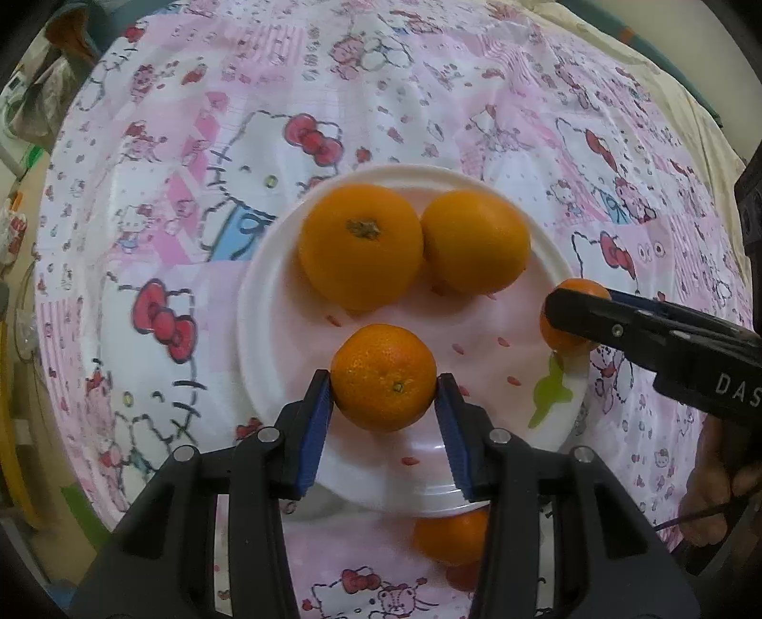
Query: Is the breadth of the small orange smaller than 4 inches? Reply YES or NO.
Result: YES
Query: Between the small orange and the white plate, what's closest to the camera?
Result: the small orange
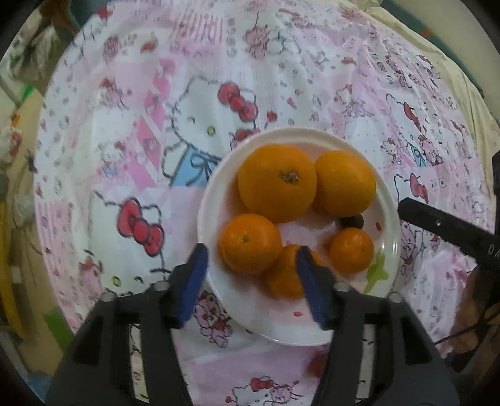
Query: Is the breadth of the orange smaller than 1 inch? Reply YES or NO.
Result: NO
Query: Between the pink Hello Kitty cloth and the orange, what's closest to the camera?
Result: the orange
